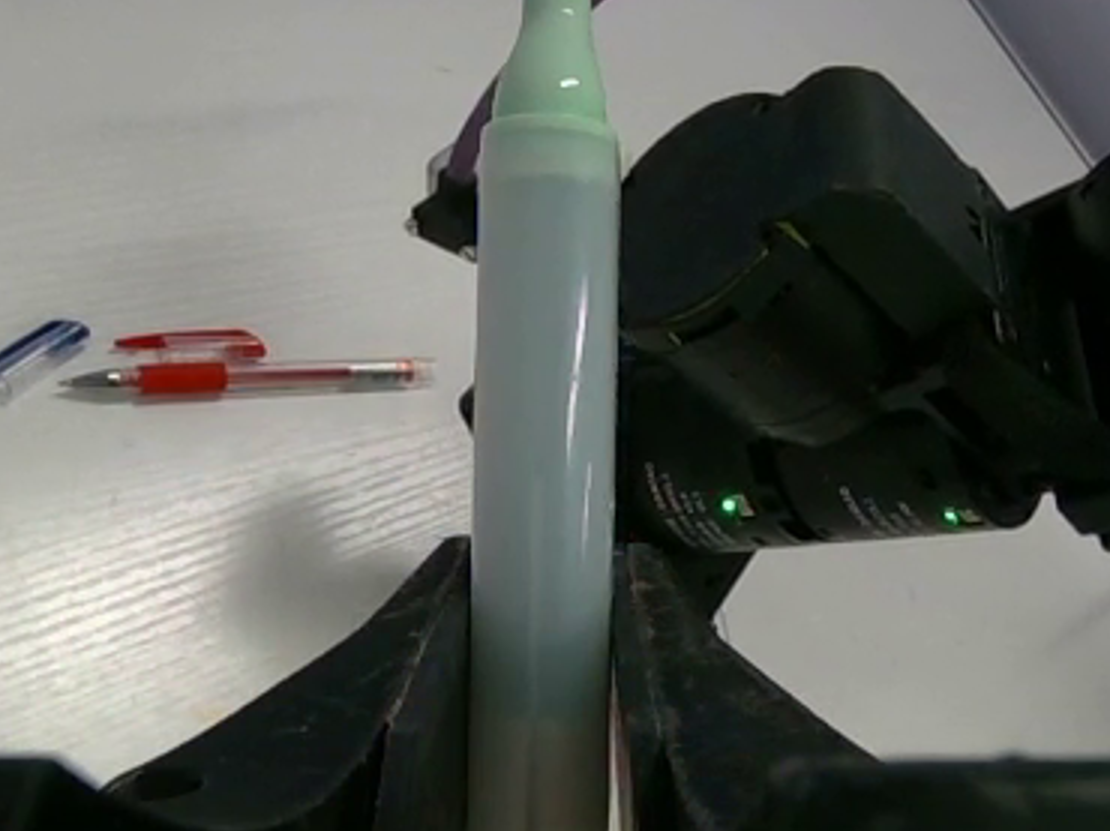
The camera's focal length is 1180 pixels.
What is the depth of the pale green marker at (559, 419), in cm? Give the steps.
Real size: about 1.4 cm
Edges: (474, 418), (612, 421)
Size in the image = sqrt((612 - 474)^2 + (421 - 418)^2) = 138 px
Distance = focal length * real size / size in the image = 1180 * 1.4 / 138 = 12.0 cm
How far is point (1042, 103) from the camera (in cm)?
80.4
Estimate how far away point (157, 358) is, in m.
0.408
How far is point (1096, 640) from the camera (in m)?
0.567
